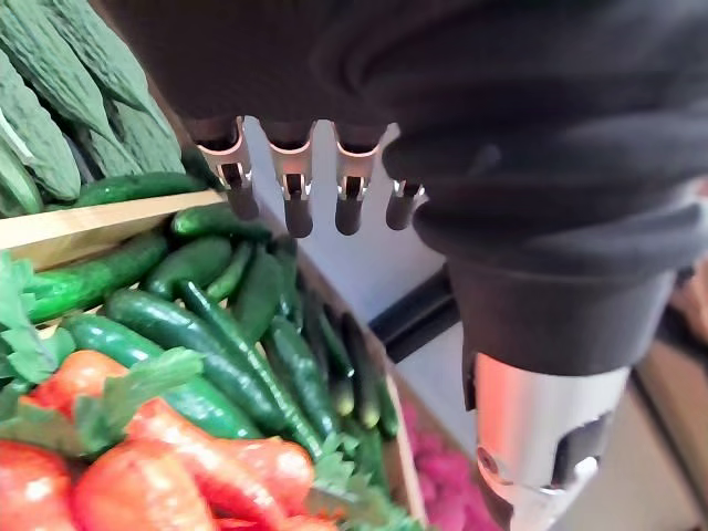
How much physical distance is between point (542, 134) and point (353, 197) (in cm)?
13.2

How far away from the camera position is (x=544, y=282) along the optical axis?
0.07 m

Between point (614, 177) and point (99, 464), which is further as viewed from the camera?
point (99, 464)

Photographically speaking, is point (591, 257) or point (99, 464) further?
point (99, 464)

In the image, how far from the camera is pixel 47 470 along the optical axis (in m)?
0.11

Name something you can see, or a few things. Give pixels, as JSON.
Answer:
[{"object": "carrots", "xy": [188, 464]}]

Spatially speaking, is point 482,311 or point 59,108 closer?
point 482,311

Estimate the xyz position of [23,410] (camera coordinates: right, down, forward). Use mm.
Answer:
(-125, 49, 122)

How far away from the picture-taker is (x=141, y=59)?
7.2 centimetres

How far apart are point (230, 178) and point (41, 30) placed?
0.27m

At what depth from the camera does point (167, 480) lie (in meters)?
0.12

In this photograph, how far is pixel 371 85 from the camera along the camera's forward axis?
0.205ft

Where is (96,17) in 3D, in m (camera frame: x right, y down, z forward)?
(-0.242, -0.236, 0.301)

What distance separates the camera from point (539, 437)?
0.12 meters

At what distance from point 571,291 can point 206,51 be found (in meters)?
0.09

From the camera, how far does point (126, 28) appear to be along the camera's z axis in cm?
6.4

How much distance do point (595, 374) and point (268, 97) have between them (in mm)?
105

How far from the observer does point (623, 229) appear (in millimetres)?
62
